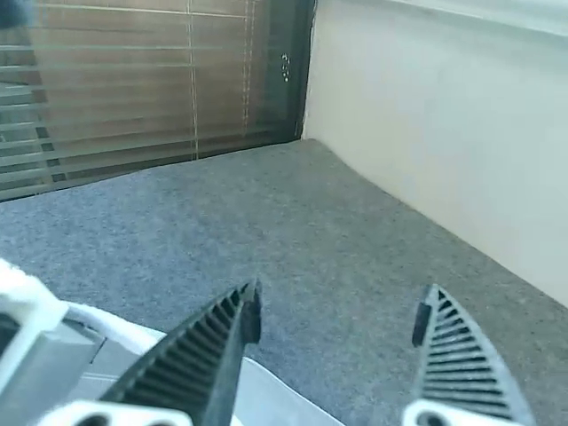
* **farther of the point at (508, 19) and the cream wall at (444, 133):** cream wall at (444, 133)
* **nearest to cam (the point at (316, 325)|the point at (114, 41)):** point at (316, 325)
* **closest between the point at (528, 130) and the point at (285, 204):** point at (528, 130)
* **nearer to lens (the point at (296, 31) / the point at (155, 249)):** point at (155, 249)
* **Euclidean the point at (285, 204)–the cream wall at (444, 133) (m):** 0.213
